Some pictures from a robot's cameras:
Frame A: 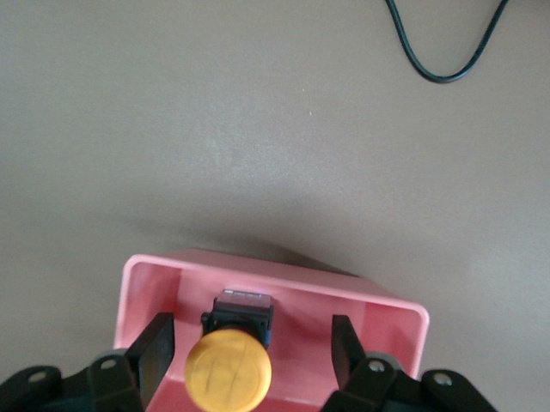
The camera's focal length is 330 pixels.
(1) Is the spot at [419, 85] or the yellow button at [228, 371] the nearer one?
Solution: The yellow button at [228, 371].
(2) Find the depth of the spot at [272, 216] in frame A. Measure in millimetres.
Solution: 222mm.
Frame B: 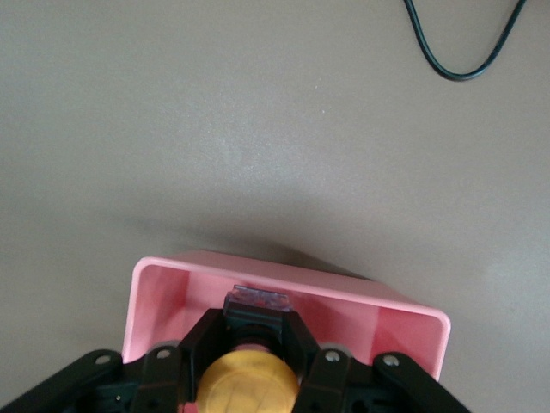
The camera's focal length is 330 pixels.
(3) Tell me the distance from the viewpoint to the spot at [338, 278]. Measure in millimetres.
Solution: 198mm.
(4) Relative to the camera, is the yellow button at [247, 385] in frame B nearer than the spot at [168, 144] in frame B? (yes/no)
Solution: Yes.
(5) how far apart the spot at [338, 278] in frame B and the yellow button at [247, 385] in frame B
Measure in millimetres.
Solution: 100mm.
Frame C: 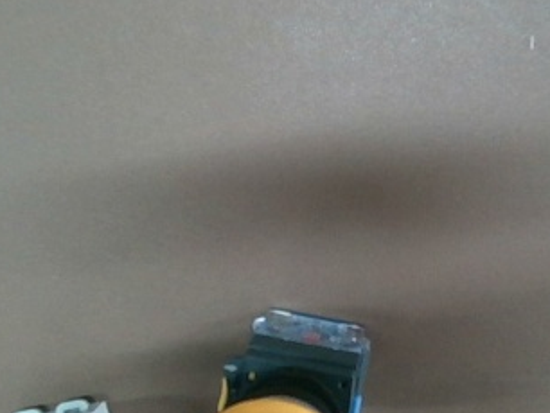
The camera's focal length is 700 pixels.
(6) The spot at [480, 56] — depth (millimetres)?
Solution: 208mm.
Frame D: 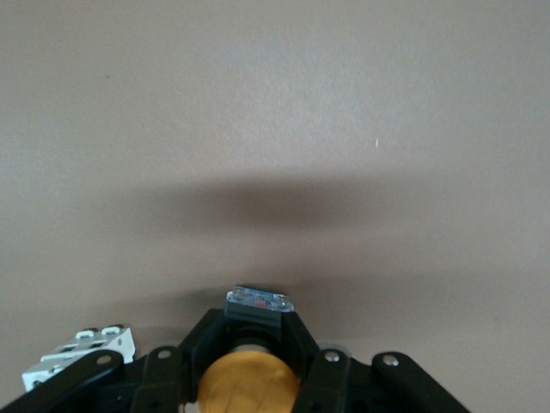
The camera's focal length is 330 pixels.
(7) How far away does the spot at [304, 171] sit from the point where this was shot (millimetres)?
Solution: 187mm.
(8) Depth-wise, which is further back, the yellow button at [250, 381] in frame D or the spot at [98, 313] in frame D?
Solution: The spot at [98, 313] in frame D.
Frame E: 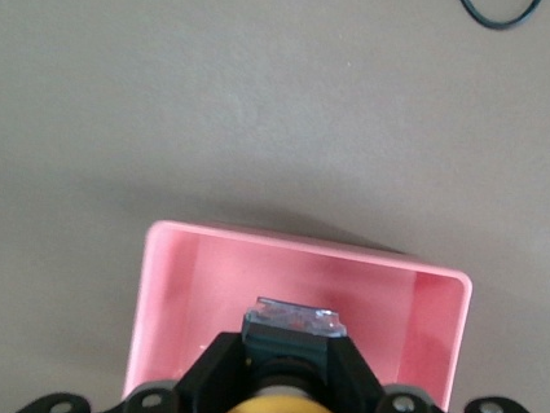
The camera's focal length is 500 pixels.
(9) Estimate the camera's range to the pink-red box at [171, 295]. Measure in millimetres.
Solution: 257mm.
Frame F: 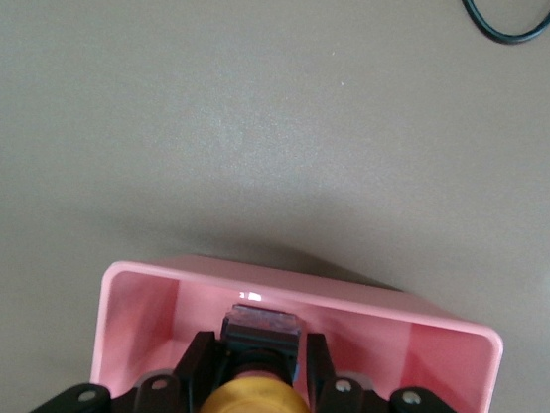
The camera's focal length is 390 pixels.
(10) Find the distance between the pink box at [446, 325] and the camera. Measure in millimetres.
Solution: 132mm.
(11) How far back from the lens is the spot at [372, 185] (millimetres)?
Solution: 201mm.
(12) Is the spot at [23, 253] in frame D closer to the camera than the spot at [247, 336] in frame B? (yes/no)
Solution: No.
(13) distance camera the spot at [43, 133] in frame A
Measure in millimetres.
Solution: 221mm.
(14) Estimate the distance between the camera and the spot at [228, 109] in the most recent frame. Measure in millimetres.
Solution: 203mm.
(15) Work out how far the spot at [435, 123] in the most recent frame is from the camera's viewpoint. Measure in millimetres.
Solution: 198mm.
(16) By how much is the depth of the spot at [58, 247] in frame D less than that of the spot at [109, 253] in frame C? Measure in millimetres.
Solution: 37mm.
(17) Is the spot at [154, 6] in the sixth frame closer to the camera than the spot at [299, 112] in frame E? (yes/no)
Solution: Yes.
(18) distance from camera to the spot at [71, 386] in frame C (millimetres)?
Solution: 249mm.
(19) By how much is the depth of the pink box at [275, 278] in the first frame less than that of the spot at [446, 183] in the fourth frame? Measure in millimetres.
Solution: 28mm.
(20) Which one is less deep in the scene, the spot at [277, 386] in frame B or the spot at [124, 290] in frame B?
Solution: The spot at [277, 386] in frame B.
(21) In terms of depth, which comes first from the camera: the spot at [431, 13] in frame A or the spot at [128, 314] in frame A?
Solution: The spot at [128, 314] in frame A.
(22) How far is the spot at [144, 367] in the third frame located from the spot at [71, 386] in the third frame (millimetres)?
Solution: 27mm.
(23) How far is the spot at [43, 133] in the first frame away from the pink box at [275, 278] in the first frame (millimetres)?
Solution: 188mm.
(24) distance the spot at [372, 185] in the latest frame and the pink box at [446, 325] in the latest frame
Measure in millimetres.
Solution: 88mm.
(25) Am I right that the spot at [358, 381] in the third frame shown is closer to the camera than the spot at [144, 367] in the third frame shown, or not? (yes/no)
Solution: Yes.
